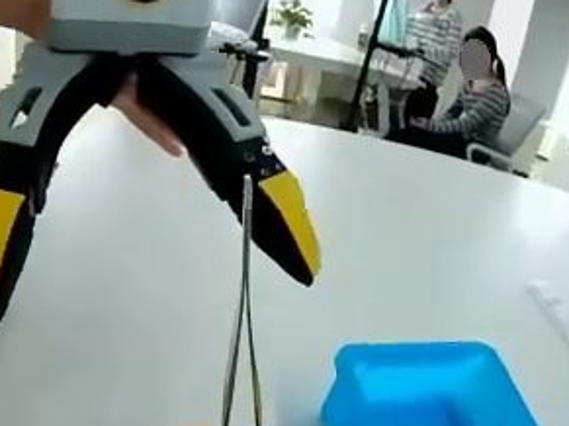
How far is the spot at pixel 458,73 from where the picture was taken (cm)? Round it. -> 221 cm.
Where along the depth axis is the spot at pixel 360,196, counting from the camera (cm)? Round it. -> About 54 cm from the camera.
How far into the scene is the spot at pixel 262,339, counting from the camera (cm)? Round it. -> 28 cm from the camera.
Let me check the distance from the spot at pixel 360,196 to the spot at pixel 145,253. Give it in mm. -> Looks like 303 mm.
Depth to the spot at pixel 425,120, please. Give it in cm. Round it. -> Approximately 216 cm.
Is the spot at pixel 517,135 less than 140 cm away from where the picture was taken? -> no
